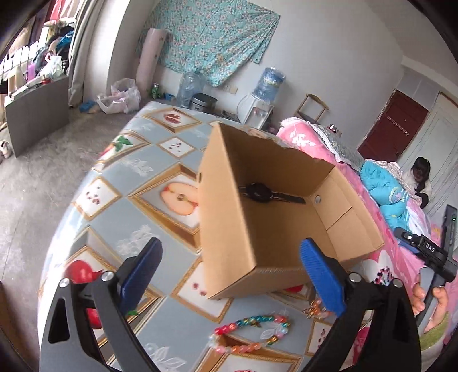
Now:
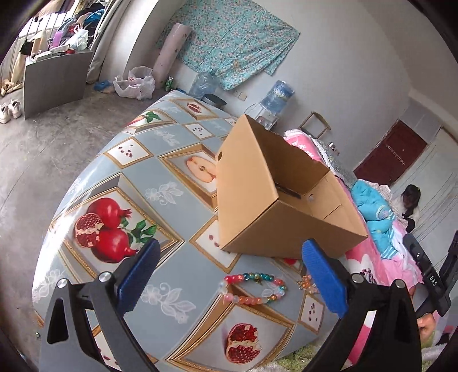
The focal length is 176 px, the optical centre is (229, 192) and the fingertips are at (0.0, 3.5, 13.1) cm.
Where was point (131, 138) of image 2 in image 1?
[98, 178]
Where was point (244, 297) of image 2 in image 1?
[238, 346]
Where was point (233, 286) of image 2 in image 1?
[226, 336]
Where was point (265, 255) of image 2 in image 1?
[263, 292]
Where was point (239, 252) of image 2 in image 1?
[231, 297]
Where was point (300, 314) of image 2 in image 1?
[307, 345]
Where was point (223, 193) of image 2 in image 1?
[207, 224]
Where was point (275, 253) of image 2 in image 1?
[276, 287]
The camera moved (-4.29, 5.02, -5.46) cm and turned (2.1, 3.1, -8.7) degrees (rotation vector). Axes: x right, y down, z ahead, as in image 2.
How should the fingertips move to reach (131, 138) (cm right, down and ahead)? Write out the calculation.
Same point in image 1: (98, 178)
Lens distortion: too large to triangulate
Depth by eye ≈ 27.5 cm
Right of the camera ≈ -17.9 cm
Down from the camera ≈ -9.8 cm
From the fingertips = (right, down, depth) − fingertips = (-17.9, -9.8, 27.5) − (0.0, 3.5, 13.1) = (-17.9, -13.3, 14.4) cm
Between the fingers? no
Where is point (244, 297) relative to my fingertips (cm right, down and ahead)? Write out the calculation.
Same point in image 1: (238, 346)
Lens distortion: too large to triangulate
Depth by eye ≈ 19.3 cm
Right of the camera ≈ 1.9 cm
Down from the camera ≈ 13.1 cm
From the fingertips = (right, down, depth) − fingertips = (1.9, 13.1, 19.3) − (0.0, 3.5, 13.1) = (1.9, 9.6, 6.2) cm
Between the fingers? no
